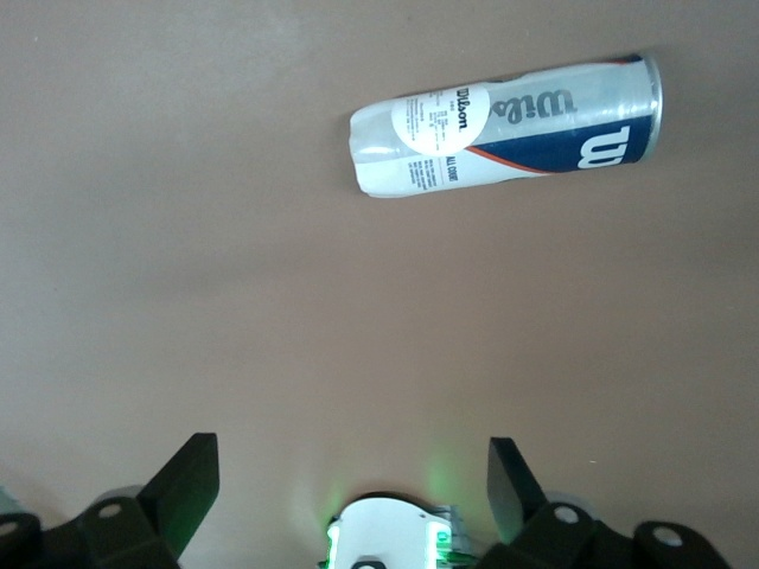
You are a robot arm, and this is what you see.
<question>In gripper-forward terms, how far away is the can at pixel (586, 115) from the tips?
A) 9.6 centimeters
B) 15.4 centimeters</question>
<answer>B) 15.4 centimeters</answer>
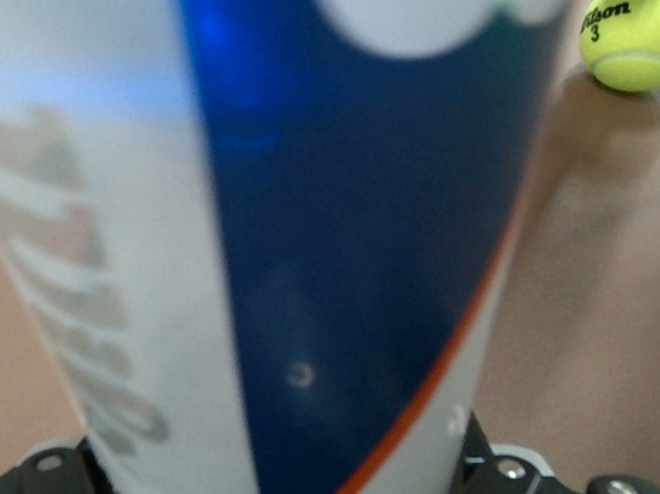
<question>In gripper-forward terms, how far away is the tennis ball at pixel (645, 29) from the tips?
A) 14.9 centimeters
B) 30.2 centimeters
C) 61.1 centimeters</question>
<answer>A) 14.9 centimeters</answer>
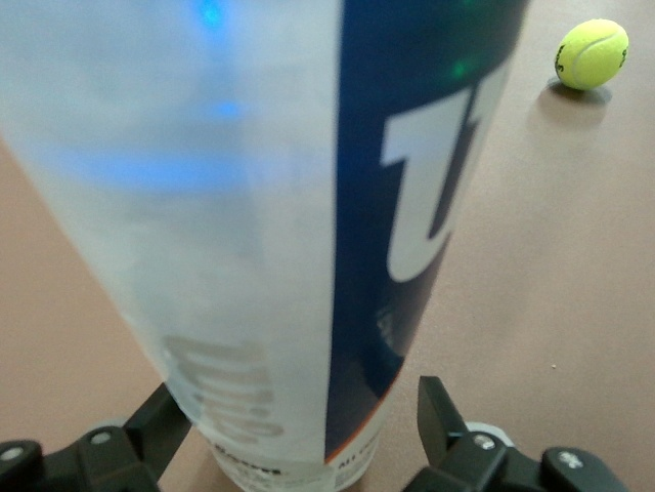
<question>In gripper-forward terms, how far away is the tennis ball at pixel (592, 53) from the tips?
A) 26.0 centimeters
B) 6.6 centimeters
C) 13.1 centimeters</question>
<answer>A) 26.0 centimeters</answer>
